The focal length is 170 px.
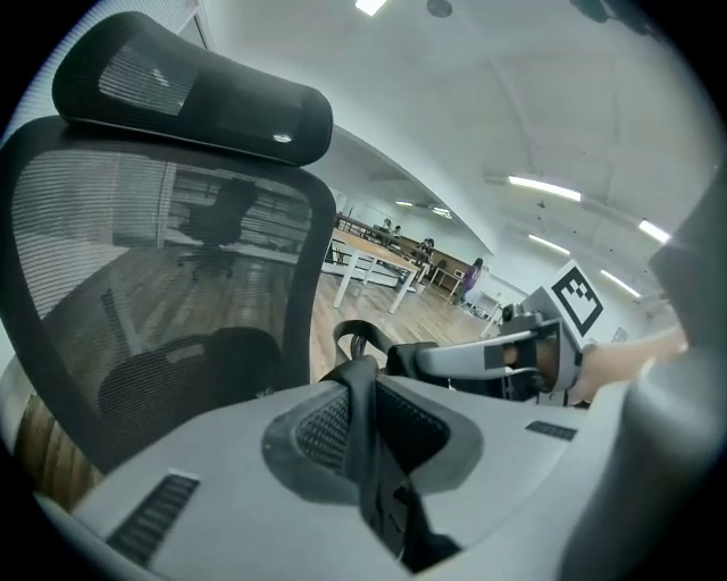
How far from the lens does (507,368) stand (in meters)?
0.10

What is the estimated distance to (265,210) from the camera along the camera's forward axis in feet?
0.70

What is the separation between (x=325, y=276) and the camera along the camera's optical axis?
102.43 inches

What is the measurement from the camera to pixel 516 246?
428.4 cm

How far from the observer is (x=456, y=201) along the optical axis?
10.423 feet

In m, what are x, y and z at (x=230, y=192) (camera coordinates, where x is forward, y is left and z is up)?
(0.167, 0.167, 0.125)

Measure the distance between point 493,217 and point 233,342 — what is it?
589.5cm

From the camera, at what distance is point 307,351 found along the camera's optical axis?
346 mm

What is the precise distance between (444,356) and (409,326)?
2.27 m

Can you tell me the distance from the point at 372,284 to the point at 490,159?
11.689 feet

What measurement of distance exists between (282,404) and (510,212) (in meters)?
6.02

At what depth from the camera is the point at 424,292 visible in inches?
170.65

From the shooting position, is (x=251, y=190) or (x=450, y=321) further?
(x=450, y=321)

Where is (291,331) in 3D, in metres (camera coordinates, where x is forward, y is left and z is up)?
(0.311, 0.137, -0.080)

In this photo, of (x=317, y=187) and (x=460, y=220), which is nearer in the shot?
(x=317, y=187)

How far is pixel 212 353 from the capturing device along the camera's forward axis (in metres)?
0.19

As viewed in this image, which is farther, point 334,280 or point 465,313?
point 465,313

